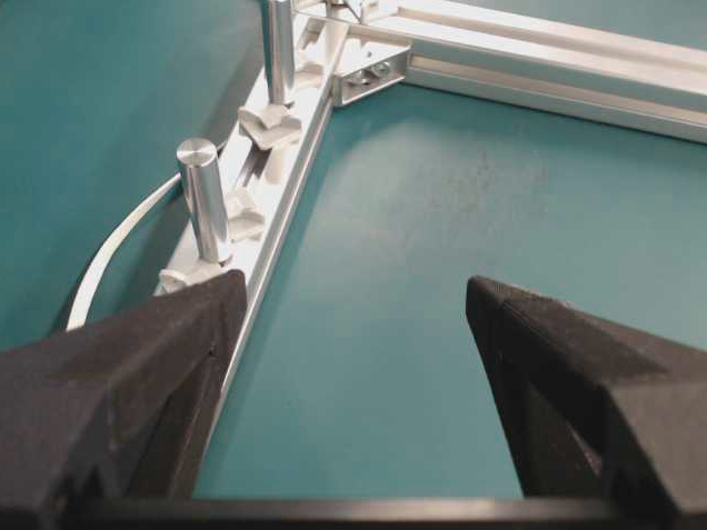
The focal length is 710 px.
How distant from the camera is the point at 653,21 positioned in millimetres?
395

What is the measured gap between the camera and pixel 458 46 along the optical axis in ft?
1.07

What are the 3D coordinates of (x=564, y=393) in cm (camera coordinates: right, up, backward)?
(3.3, -2.0, -11.0)

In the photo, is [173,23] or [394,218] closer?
[394,218]

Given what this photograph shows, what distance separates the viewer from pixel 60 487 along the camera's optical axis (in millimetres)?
86

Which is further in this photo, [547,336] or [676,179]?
[676,179]

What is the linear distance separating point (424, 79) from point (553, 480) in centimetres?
25.7

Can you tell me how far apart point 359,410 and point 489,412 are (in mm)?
47

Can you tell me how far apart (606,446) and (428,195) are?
0.731 feet

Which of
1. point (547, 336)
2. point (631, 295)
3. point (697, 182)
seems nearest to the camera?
point (547, 336)

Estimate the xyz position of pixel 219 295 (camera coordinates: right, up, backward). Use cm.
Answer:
(-2.7, -0.6, -14.1)

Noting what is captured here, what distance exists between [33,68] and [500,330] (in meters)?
0.30

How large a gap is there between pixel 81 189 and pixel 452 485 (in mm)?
197

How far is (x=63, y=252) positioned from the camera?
28.5cm

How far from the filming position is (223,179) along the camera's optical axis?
274mm

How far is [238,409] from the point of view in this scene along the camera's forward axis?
0.25 metres

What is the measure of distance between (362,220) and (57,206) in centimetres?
13.1

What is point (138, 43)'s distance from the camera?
14.24 inches

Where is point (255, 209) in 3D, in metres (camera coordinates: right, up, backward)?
(-0.036, 0.021, -0.261)

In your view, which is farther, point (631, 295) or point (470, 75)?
point (470, 75)

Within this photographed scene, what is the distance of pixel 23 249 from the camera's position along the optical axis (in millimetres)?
285

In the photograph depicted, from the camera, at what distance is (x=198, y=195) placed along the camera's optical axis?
22.4 cm

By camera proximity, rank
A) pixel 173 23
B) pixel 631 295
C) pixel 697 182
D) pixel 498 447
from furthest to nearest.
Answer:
pixel 173 23, pixel 697 182, pixel 631 295, pixel 498 447
